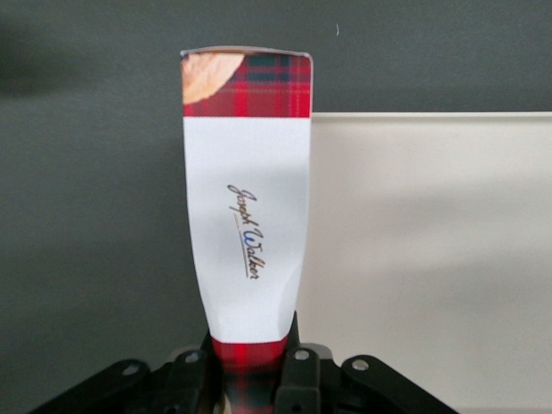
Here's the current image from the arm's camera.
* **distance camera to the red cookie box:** 11.5 centimeters.
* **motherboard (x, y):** Not in the image.
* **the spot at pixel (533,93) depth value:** 24.9 centimeters.
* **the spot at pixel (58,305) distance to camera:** 27.8 centimeters.
